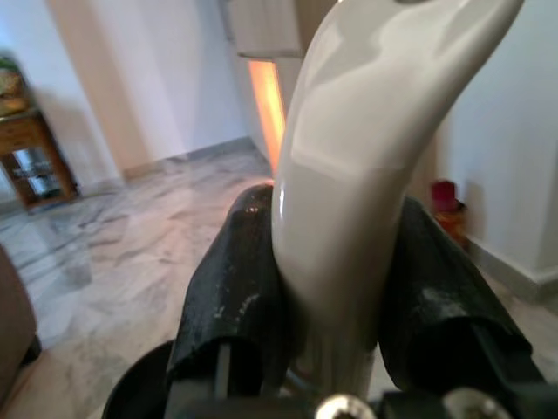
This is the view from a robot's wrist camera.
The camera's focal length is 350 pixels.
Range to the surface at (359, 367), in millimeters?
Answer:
73mm
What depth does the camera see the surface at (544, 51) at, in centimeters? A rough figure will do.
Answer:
81cm
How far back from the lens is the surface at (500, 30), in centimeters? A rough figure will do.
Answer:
8cm
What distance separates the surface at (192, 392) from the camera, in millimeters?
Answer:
87mm
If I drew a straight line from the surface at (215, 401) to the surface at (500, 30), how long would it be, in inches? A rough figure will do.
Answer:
4in
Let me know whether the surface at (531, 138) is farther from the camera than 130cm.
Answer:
no
